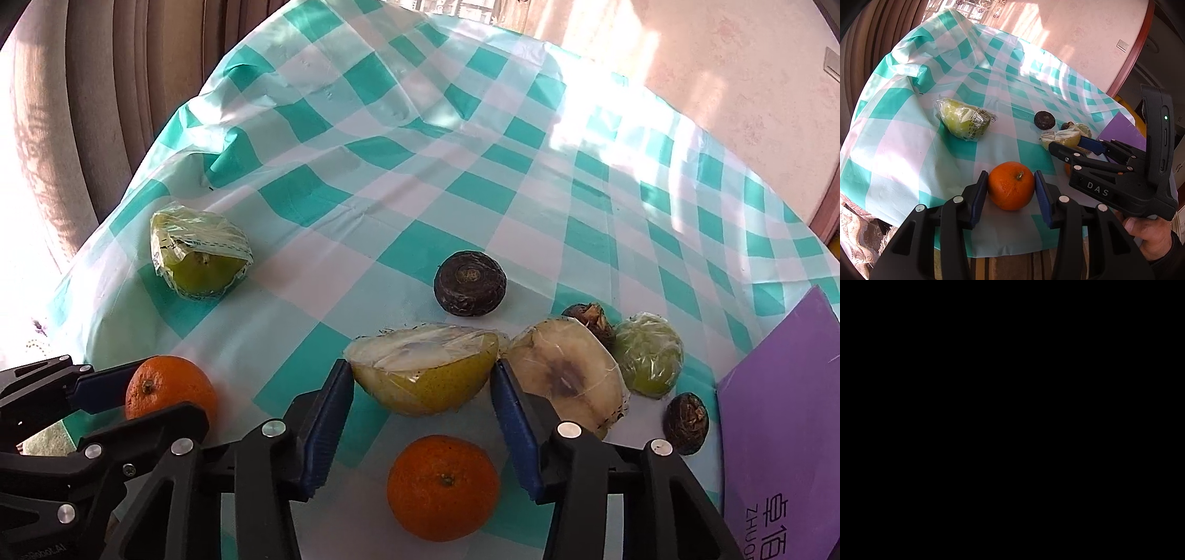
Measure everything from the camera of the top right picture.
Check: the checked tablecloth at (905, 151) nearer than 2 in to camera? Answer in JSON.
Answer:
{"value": false}
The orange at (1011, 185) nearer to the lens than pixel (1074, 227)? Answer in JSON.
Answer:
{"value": false}
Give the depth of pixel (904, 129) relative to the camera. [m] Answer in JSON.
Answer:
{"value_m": 0.091}
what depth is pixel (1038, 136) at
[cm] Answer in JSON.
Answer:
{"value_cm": 22.4}
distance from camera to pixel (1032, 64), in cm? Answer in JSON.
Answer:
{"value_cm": 55.3}
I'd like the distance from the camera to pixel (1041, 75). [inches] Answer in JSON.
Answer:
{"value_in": 22.8}
